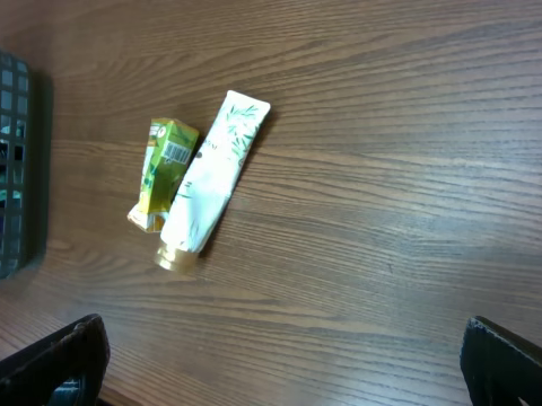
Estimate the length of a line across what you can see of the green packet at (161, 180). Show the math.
Physical span ≈ 13.3 cm
Edges: (149, 231), (177, 119)
Apparent span = √((177 - 149)² + (231 - 119)²) = 115 px
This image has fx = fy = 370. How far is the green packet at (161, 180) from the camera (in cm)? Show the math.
Distance from the camera = focal length · physical span / apparent span = 370 · 13.3 / 115 = 42.8 cm
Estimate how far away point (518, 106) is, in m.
0.306
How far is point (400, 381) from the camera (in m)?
0.335
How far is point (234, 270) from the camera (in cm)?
42.6
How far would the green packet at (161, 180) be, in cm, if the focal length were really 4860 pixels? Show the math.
Distance from the camera = focal length · physical span / apparent span = 4860 · 13.3 / 115 = 562.1 cm
